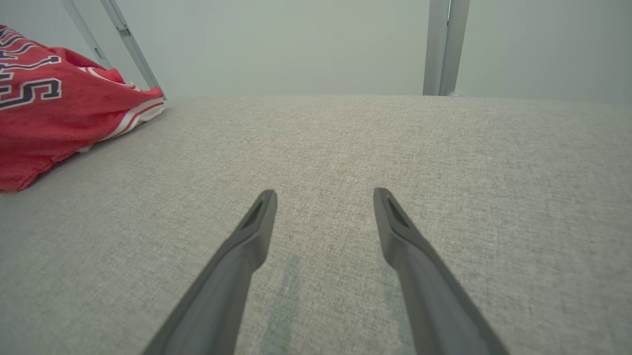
Q: Tell me how far into the scene the surface at (187, 207) sits, measured from the camera. Measure in millimetres. Just the number.
A: 180
Q: Does this frame include the jersey? Yes or no?
A: Yes
Q: Tell me how far into the scene the surface at (213, 51) sits, measured from the camera. Measure in millimetres. Just the number.
A: 751
